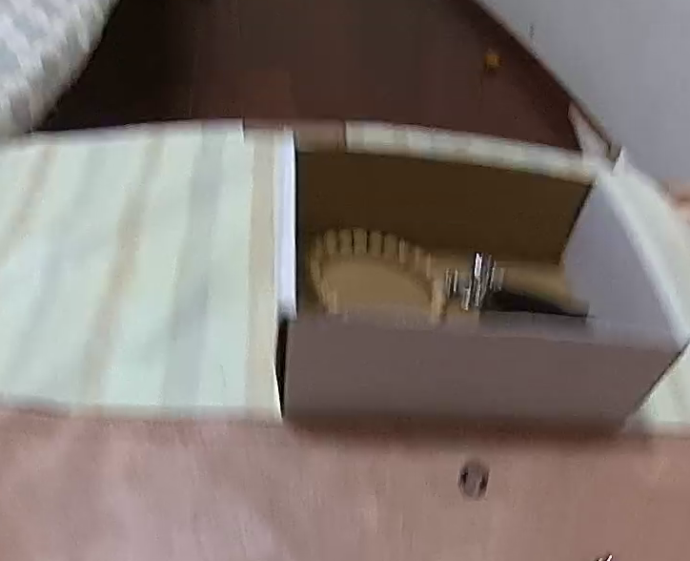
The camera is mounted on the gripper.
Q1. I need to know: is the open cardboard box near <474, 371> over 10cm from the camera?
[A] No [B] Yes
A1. B

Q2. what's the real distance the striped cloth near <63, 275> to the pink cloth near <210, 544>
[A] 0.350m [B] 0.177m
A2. B

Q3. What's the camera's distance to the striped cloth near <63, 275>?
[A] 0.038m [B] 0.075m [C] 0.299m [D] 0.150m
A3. C

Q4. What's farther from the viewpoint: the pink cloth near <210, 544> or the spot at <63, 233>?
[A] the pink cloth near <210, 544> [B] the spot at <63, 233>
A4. B

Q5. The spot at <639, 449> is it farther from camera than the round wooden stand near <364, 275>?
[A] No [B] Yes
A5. A

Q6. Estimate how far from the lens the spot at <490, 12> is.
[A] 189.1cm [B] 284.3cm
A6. A

